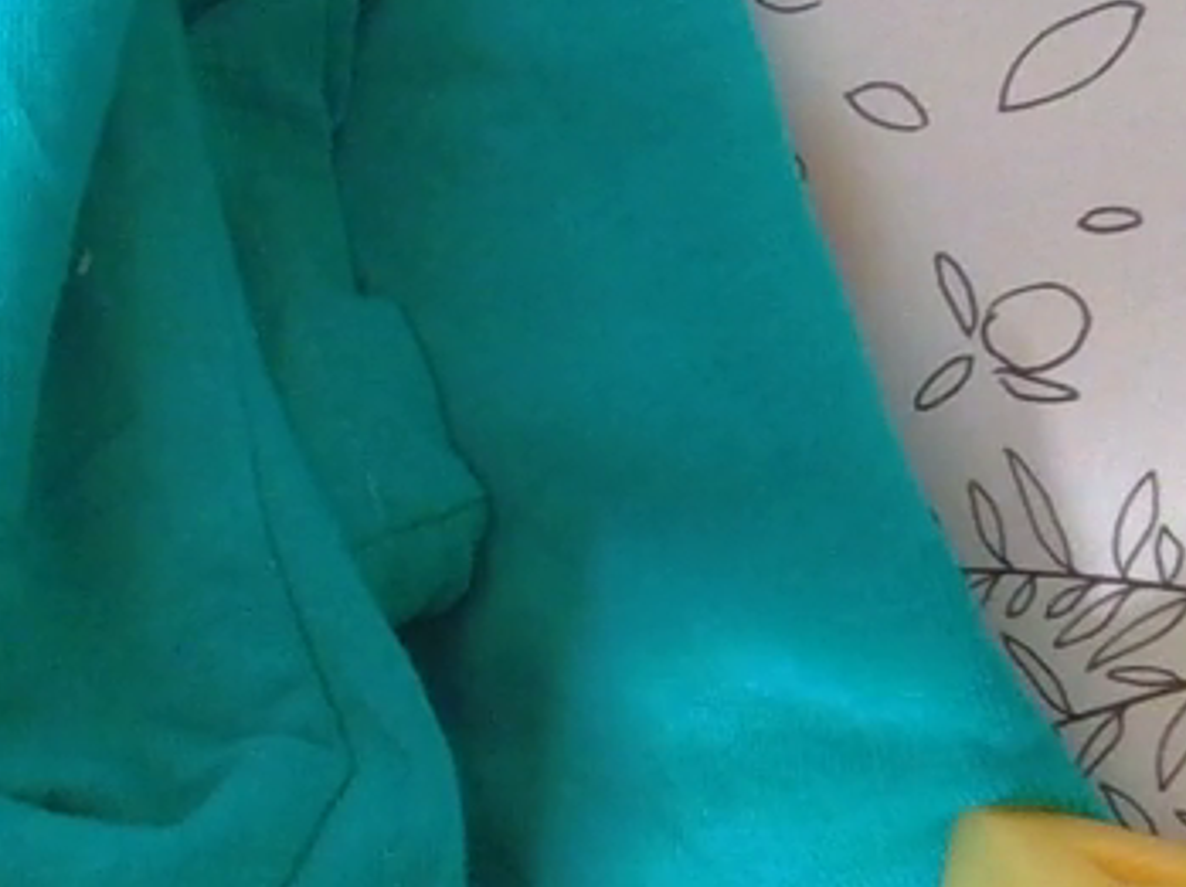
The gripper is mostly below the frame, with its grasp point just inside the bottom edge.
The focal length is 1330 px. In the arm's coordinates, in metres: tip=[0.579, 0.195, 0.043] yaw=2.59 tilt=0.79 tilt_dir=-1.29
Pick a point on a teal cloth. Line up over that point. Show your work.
Teal cloth: at (344, 538)
Going straight down, the gripper lands at: (607, 823)
Gap right in the picture ~ -0.016 m
Gap up in the picture ~ 0.023 m
Picture right, in the arm's axes = (cos(yaw), sin(yaw)) = (cos(2.59), sin(2.59)) = (-0.852, 0.524)
Picture up, in the arm's axes = (-sin(yaw), cos(yaw)) = (-0.524, -0.852)
Move = gap right * picture right + gap up * picture up = -0.016 * (-0.852, 0.524) + 0.023 * (-0.524, -0.852) = (0.002, -0.028) m
Goal = tip + move = (0.579, 0.195) + (0.002, -0.028) = (0.581, 0.167) m
Distance to move = sqrt(0.002**2 + (-0.028)**2) = 0.028 m
Lined up before the move (within 0.02 m)? 0.028 >= 0.02, so no
